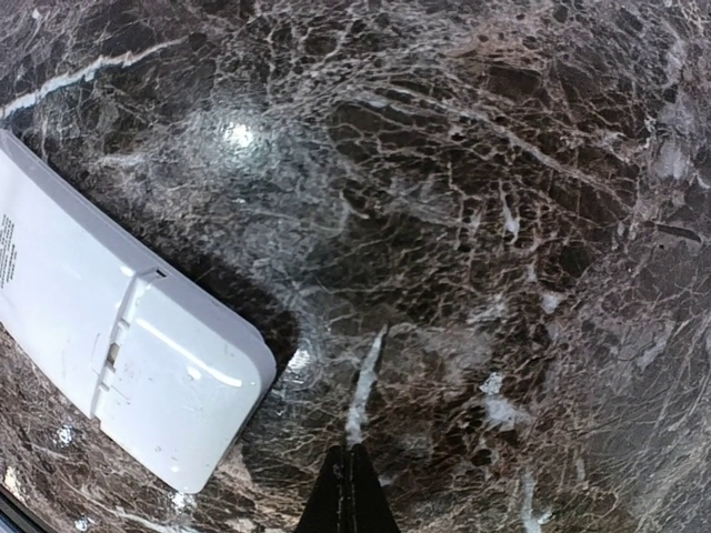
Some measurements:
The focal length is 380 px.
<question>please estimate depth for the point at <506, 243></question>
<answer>roughly 0.082 metres</answer>
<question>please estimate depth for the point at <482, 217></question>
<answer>roughly 0.082 metres</answer>
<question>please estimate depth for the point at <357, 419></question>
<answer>roughly 0.094 metres</answer>
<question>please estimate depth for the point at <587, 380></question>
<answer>roughly 0.083 metres</answer>
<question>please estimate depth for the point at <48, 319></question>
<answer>roughly 0.087 metres</answer>
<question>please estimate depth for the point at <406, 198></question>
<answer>roughly 0.084 metres</answer>
